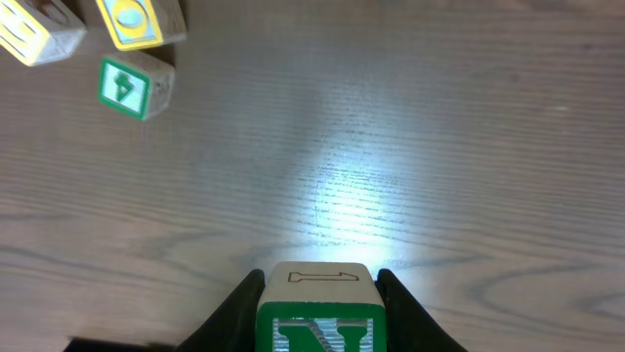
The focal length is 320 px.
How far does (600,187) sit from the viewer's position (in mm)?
219

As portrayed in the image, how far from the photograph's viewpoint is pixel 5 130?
24.8cm

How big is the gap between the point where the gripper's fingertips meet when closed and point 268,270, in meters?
0.210

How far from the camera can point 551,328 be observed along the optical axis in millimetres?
294

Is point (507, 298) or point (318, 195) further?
point (507, 298)

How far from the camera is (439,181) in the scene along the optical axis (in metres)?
0.230

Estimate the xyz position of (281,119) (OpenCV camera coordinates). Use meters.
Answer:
(-0.023, -0.039, 0.219)

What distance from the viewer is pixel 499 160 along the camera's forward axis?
0.713 feet

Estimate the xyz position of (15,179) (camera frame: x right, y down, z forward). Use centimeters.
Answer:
(-26.0, 0.3, 27.2)

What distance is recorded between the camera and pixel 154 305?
0.340 meters

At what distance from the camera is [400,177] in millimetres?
232

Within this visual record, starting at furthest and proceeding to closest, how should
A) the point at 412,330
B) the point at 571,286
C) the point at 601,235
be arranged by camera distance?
the point at 571,286 → the point at 601,235 → the point at 412,330

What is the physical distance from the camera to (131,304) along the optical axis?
1.131 feet

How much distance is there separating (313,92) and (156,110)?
0.342 ft

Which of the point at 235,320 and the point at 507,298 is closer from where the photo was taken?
the point at 235,320

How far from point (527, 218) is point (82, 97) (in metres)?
0.340

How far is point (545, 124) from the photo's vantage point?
20.2cm

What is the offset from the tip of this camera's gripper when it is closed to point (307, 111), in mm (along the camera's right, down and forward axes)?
(-4, -77, 119)

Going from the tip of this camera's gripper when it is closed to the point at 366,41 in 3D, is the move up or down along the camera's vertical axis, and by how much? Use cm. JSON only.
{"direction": "up", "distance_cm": 11.4}

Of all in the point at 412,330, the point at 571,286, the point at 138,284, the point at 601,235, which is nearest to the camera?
the point at 412,330

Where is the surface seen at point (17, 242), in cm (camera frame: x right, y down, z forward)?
(-29.7, 6.6, 31.4)

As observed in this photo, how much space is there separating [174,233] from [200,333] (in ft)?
0.814

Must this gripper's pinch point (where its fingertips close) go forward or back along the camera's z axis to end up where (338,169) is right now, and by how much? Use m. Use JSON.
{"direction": "forward", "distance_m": 0.139}

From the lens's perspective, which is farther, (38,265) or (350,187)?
(38,265)

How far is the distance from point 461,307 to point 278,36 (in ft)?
0.914

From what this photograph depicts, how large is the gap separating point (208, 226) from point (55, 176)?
135mm

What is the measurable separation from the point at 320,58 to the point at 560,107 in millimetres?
152
